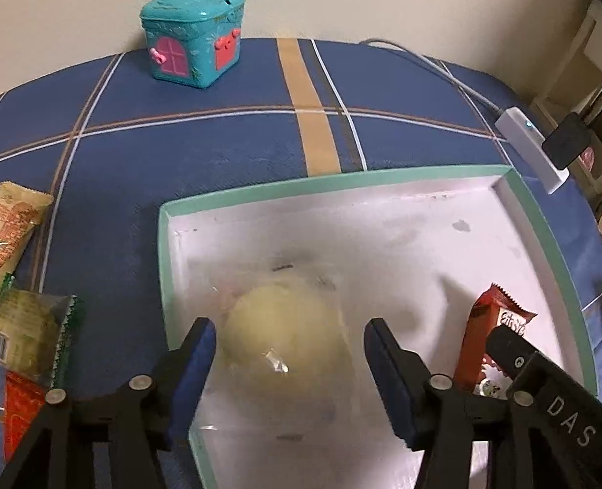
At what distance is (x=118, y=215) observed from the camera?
0.17 m

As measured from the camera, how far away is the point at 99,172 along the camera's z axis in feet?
0.61

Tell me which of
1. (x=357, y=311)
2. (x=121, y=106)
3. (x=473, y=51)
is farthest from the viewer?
(x=473, y=51)

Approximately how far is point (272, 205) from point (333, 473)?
159 mm

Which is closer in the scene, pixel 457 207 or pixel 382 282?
pixel 382 282

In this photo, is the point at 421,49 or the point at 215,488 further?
the point at 421,49

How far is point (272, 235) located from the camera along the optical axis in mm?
182

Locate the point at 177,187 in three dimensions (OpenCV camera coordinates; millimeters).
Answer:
(-83, -39, 191)

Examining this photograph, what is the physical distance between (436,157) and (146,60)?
320mm

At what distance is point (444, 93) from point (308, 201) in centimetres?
26.9

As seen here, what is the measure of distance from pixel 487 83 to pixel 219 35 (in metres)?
0.41

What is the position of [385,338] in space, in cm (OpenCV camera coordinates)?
(2.9, 3.1, 9.6)

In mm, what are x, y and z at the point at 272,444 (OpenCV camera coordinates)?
(-14, 104, 132)

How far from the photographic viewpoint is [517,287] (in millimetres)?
200

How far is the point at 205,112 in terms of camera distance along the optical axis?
22.8cm

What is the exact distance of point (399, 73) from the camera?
12.21 inches

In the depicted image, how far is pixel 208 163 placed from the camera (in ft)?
0.67

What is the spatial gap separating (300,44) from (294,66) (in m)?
0.06

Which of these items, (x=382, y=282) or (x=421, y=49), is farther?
(x=421, y=49)

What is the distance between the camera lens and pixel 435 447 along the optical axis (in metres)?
0.05

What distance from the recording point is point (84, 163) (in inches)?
7.44

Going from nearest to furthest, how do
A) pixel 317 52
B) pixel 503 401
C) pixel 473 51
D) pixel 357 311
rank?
1. pixel 503 401
2. pixel 357 311
3. pixel 317 52
4. pixel 473 51

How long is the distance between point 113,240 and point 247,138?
123 mm
